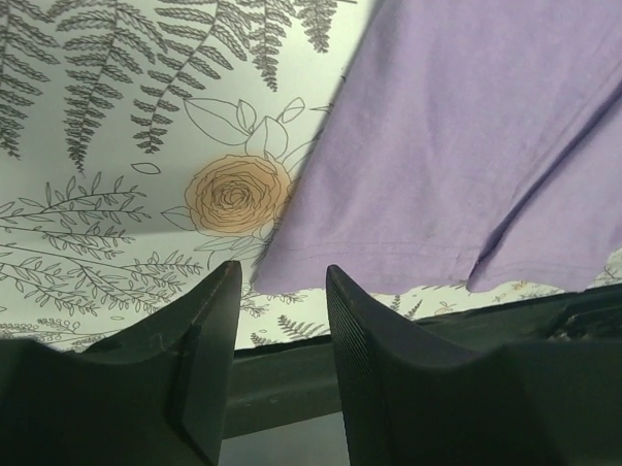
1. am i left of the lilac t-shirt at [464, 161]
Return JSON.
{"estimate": true}
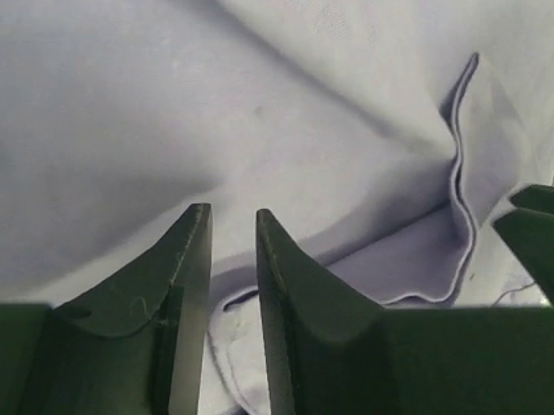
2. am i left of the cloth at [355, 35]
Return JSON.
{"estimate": true}
